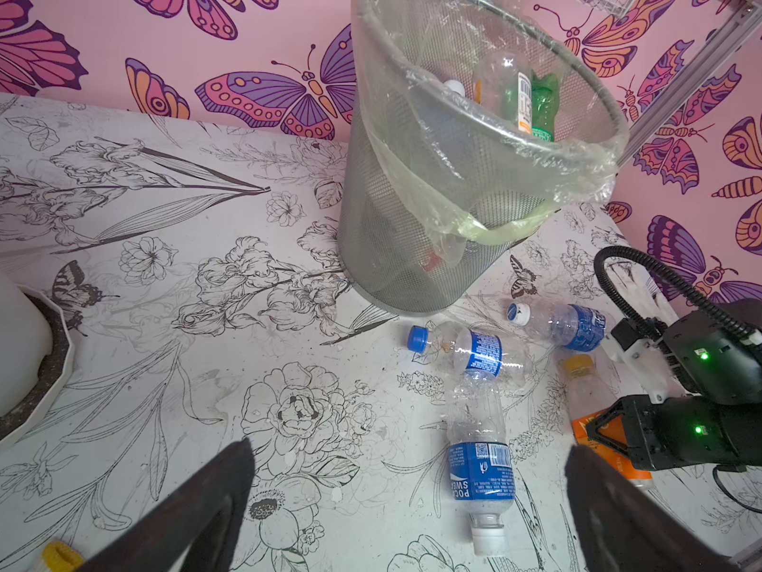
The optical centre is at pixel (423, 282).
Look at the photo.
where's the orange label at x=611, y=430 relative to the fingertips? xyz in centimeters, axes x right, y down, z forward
(24.7, 12.2, 29.7)
